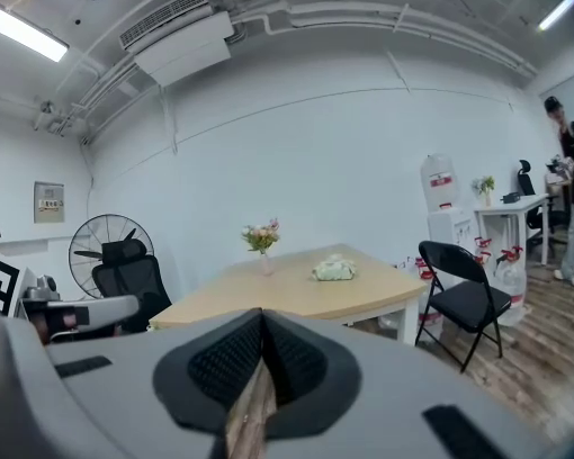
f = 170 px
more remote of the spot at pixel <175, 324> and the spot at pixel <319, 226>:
the spot at pixel <319, 226>
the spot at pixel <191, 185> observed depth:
1.47 meters
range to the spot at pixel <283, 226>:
1.43 meters
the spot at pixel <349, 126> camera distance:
1.35 meters
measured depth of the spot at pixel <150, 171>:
1.49 meters
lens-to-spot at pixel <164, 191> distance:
1.49 meters
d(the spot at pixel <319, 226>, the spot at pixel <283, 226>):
0.30 meters
